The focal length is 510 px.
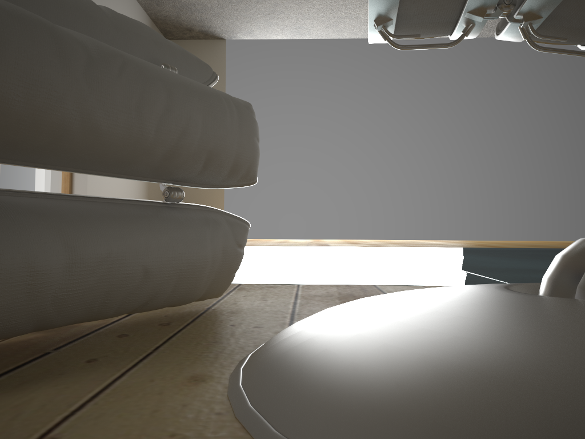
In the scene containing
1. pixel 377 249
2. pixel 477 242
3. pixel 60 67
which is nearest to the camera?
pixel 60 67

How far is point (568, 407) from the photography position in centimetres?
21

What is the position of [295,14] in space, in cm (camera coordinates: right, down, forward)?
(3, -206, 548)

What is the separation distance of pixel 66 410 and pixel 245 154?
1.35 ft

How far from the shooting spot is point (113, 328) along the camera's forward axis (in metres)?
0.57

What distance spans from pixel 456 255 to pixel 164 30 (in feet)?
16.0

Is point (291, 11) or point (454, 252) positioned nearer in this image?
point (454, 252)

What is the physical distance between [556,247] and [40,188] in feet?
12.0

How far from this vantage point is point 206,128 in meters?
0.58

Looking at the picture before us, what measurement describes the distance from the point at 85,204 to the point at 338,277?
777mm

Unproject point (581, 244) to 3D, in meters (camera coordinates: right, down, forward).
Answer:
(0.22, 0.03, 0.39)

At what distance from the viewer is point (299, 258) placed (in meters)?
2.03

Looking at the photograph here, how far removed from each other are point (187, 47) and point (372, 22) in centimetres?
609

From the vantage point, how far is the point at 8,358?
0.44m

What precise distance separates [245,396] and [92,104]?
0.28 meters

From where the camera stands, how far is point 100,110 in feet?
1.48

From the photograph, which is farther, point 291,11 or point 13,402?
point 291,11

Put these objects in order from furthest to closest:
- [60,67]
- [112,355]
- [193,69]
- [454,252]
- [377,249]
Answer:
[377,249] > [454,252] > [193,69] > [112,355] > [60,67]

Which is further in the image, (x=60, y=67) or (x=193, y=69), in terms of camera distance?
(x=193, y=69)

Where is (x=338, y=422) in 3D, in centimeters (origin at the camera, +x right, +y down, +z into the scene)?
(2, 11, 25)

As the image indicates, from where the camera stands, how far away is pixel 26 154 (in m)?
0.44

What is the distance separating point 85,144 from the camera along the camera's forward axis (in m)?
0.46

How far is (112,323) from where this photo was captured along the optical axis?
0.60 m
